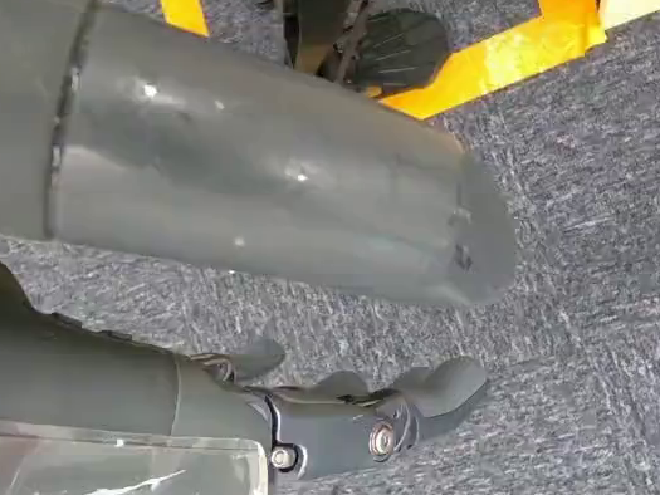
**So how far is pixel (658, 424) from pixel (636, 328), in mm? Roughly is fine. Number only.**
99

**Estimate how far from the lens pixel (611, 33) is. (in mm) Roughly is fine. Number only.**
558

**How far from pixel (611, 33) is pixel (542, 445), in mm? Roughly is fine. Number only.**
448

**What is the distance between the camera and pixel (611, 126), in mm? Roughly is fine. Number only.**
559

